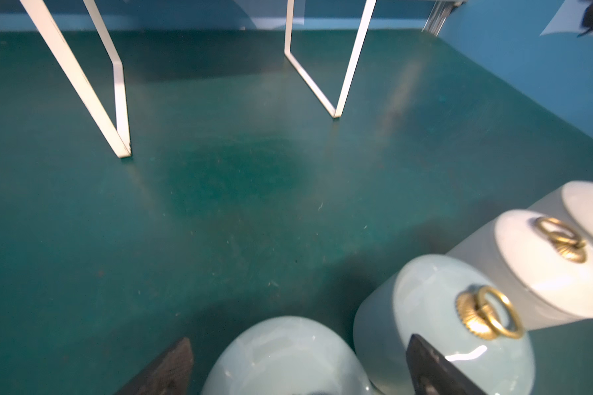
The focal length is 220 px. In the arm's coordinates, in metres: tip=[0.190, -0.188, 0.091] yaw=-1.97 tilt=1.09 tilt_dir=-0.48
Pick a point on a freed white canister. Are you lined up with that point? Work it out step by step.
Freed white canister: pixel (534, 256)
Spot straight below the gripper: (298, 340)
Error right in the image: about 0.147 m
Error up in the image: about 0.045 m
Image right, in the arm's axes = (cos(yaw), sin(yaw)) = (cos(-1.97), sin(-1.97)) = (-0.389, -0.921)
Image up, in the arm's axes = (-sin(yaw), cos(yaw)) = (0.921, -0.389)
Move = error right * image right + error up * image up = 0.147 * (-0.389, -0.921) + 0.045 * (0.921, -0.389) = (-0.016, -0.153) m
Target = tip + move = (0.190, -0.188) + (-0.016, -0.153) = (0.174, -0.341) m
Length of the move = sqrt((-0.016)^2 + (-0.153)^2) = 0.154 m
Lined up (within 0.02 m)? 0.154 >= 0.02, so no
